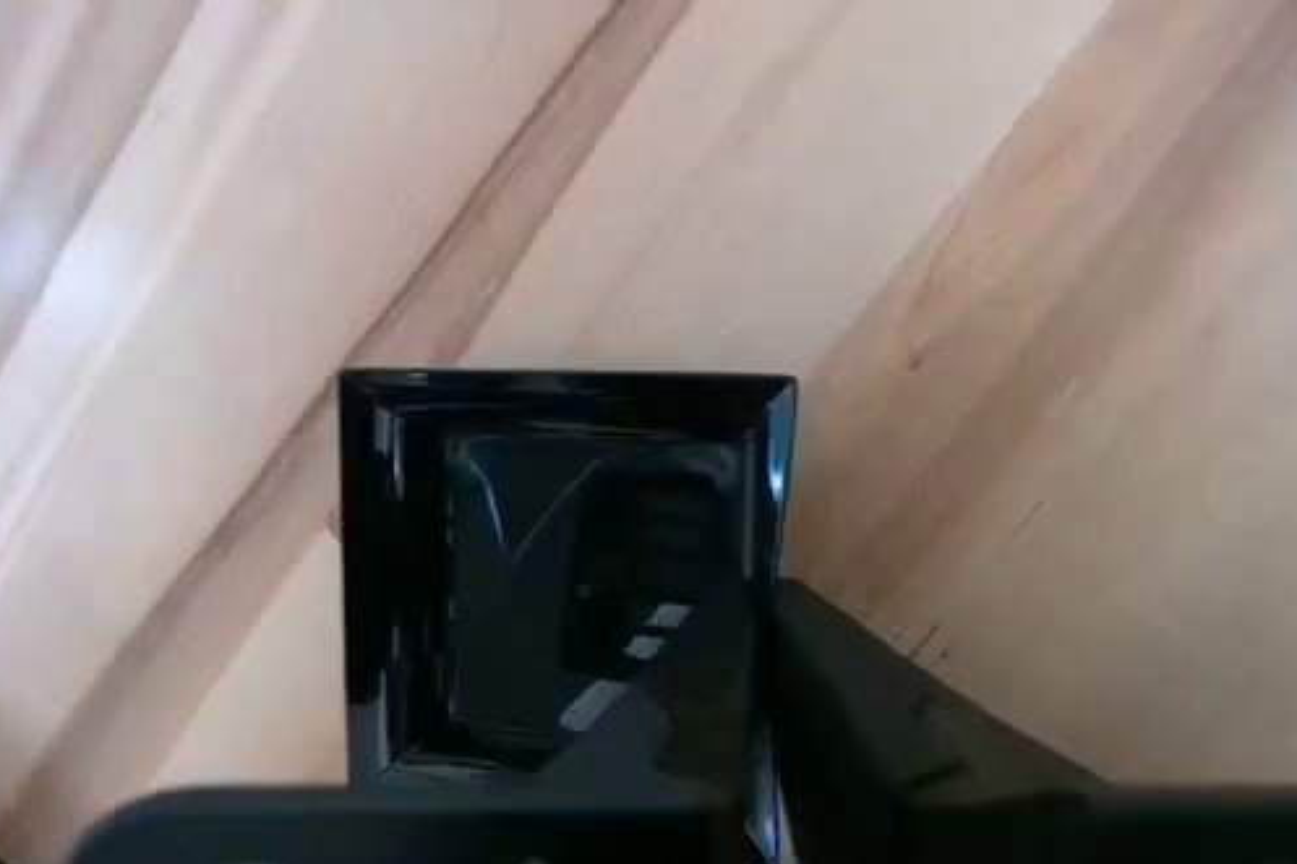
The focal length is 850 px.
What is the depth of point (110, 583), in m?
0.142
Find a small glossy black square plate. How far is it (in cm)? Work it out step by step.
Position in the image: (559, 494)
Opposite edges: (345, 576), (776, 576)
Span in the image = 776 - 345 = 431 px
Real span ~ 5.7 cm
Depth = focal length * real span / span in the image = 850 * 5.7 / 431 = 11.2 cm
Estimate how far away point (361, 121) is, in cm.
12.3
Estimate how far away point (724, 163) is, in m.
0.111
